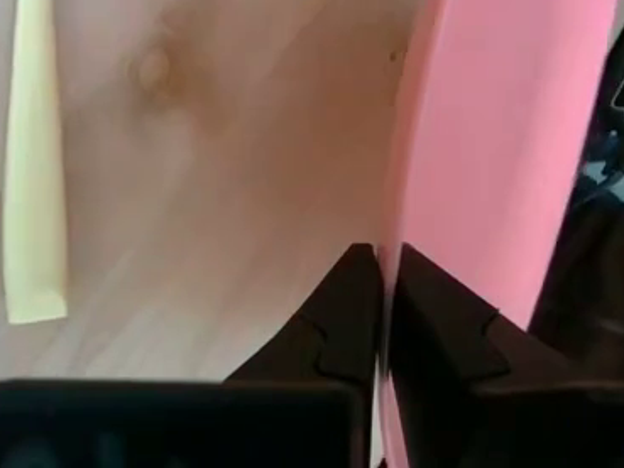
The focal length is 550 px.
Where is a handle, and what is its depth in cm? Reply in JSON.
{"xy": [34, 200], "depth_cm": 18.3}
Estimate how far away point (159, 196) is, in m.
0.22
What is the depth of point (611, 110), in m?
0.37
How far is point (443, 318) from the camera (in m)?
0.07
